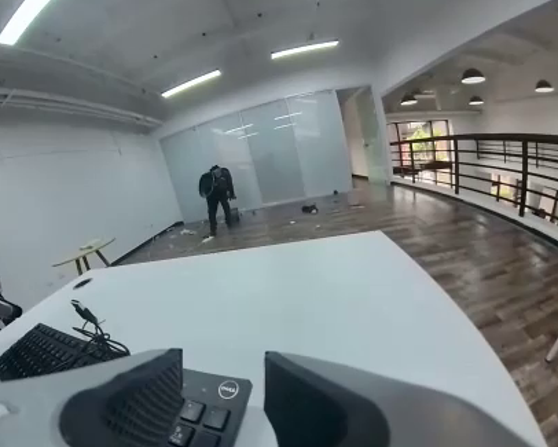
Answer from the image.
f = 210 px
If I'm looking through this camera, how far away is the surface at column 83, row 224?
Roughly 218.8 cm.
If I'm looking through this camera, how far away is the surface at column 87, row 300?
Roughly 31.8 cm.
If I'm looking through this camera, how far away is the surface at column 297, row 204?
Roughly 436.9 cm.
